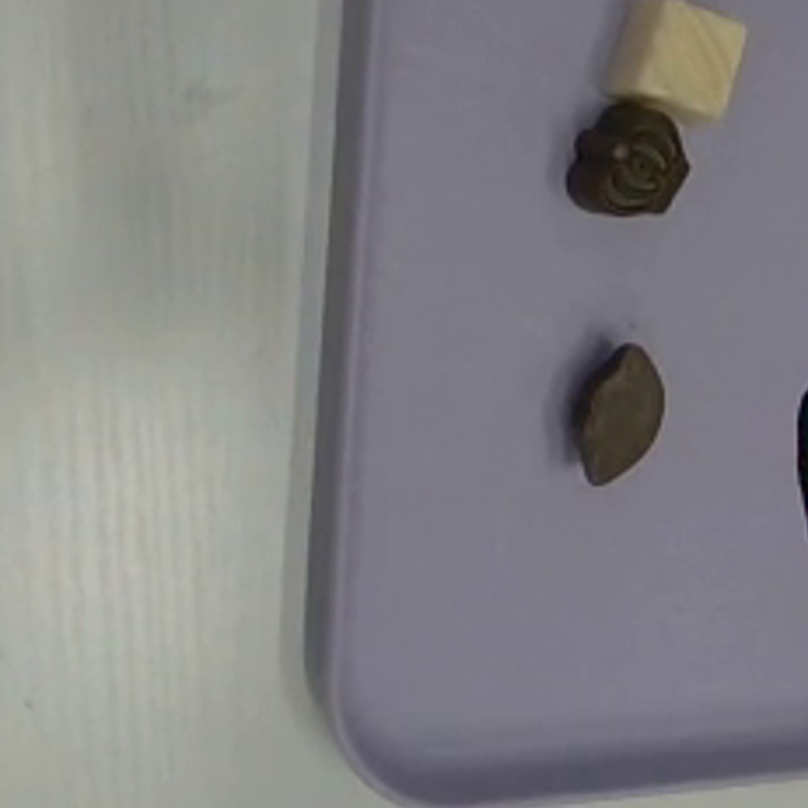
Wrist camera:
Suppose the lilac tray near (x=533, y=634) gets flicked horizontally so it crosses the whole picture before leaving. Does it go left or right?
left

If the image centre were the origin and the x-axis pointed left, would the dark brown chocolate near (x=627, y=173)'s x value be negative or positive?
negative

